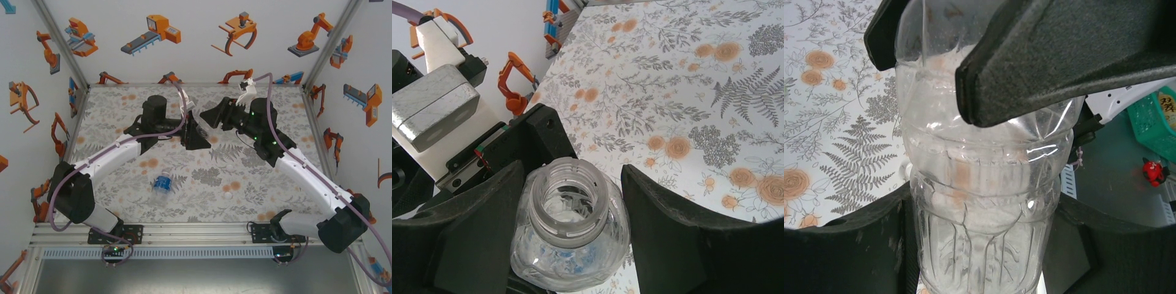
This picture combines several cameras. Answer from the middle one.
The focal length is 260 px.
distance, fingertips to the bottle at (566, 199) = 0.9 in
